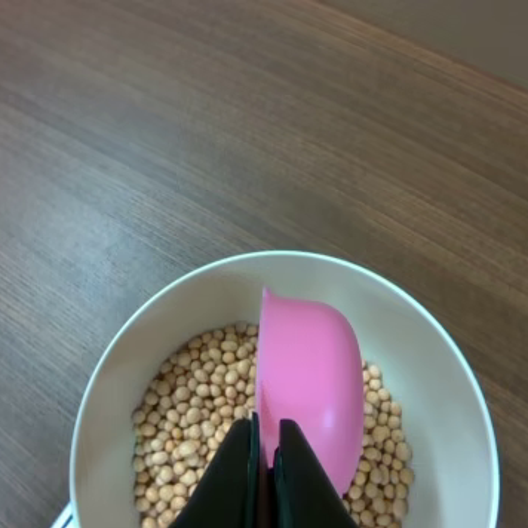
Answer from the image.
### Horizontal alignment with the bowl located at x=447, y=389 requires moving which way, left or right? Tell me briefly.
From what I can see, right.

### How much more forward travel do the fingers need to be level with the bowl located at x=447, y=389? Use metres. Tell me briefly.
0.096 m in the pointing direction.

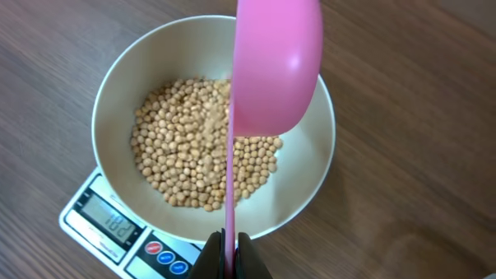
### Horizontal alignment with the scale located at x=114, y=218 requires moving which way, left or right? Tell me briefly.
From what I can see, left.

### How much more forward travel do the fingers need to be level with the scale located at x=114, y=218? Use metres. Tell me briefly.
0.122 m in the pointing direction.

